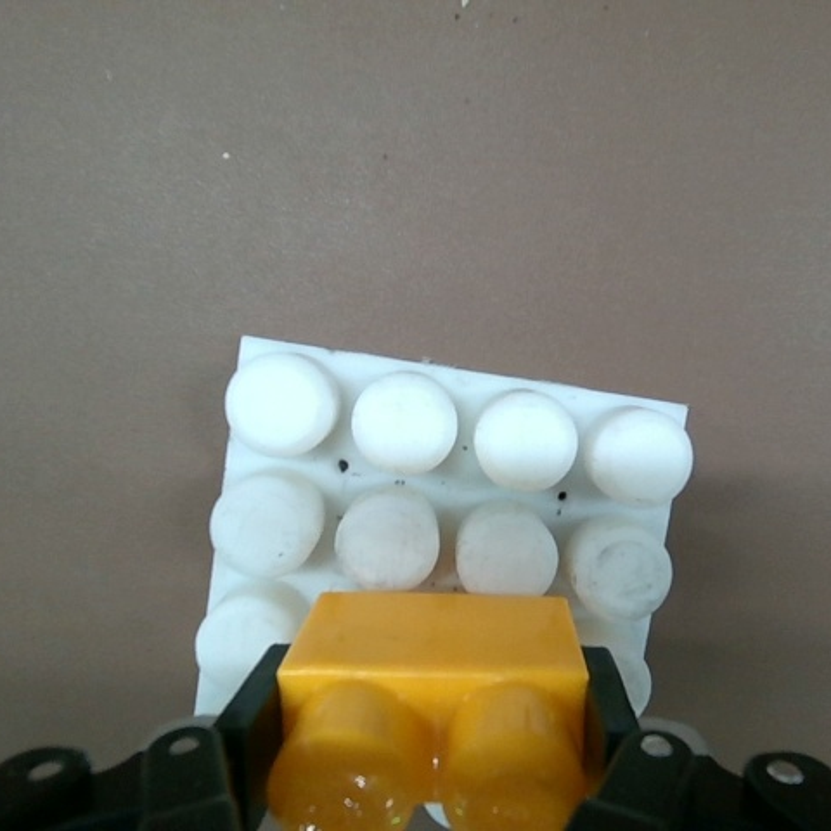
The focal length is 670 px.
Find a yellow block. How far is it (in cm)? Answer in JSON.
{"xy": [419, 696], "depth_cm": 12.9}
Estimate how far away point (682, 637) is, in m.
0.204
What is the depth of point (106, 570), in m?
0.192
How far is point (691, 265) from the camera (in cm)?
19.4
